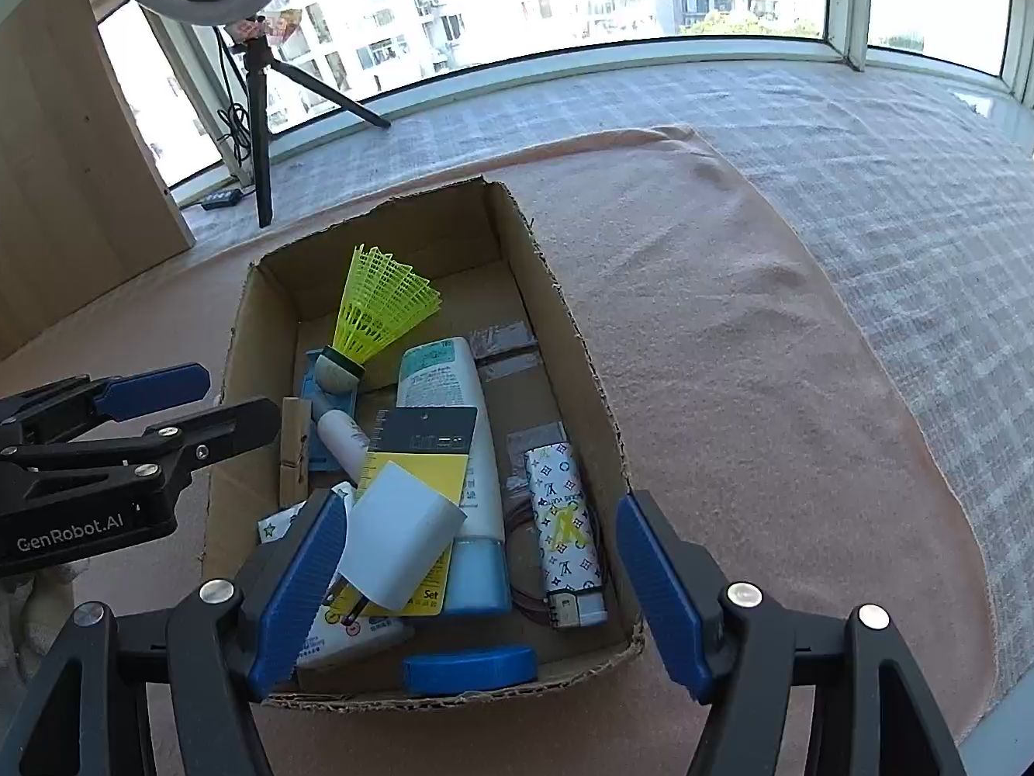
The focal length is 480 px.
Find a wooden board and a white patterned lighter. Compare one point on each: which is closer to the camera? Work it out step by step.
Wooden board: pixel (95, 185), depth ≈ 38.8 cm
White patterned lighter: pixel (560, 510), depth ≈ 19.4 cm
Comparison: 19.4 < 38.8
Closer to the camera: white patterned lighter
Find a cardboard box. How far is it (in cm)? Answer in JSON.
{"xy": [465, 237], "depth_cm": 29.9}
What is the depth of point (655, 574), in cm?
8.4
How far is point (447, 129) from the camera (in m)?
0.47
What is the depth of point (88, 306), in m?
0.48
